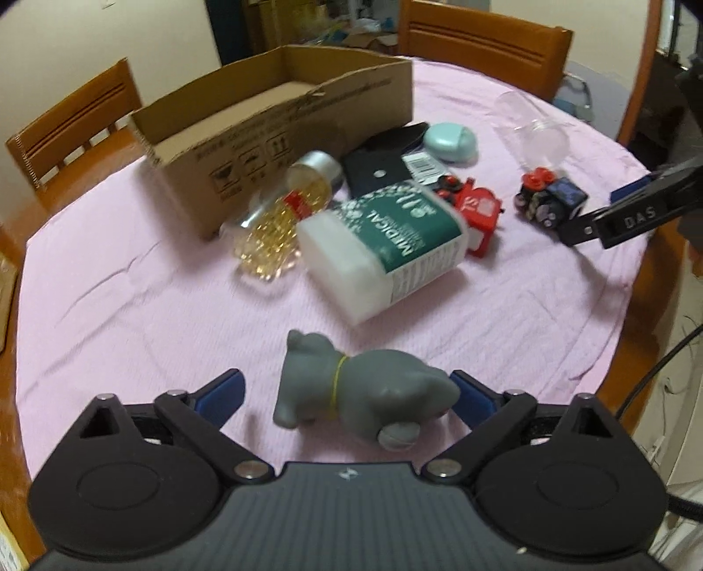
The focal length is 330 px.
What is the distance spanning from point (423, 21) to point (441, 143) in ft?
1.683

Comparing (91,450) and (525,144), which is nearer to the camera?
(91,450)

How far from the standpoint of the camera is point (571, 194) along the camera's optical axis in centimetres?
18.9

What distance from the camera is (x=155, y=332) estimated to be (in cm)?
18.9

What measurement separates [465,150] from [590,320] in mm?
180

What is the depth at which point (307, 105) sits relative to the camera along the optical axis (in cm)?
21.6

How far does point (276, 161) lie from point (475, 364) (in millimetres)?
198

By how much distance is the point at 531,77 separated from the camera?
40.7 cm

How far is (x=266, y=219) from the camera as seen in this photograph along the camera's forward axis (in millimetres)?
191

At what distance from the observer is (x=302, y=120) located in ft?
0.730

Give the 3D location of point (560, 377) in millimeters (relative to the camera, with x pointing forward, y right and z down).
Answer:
(149, 118, 46)

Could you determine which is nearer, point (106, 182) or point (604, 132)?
point (106, 182)

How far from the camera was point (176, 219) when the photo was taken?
0.255 m

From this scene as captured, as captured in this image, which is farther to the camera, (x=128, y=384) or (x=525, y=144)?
(x=525, y=144)

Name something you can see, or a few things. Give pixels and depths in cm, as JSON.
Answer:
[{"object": "open cardboard box", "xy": [273, 132], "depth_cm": 21.3}, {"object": "pink tablecloth", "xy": [132, 308], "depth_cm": 20.2}, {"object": "yellow collar", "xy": [335, 380], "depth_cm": 12.4}]

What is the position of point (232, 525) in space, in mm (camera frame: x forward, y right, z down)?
(42, -19, 38)

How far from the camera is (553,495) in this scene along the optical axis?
0.044 meters

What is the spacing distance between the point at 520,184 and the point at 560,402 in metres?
0.193
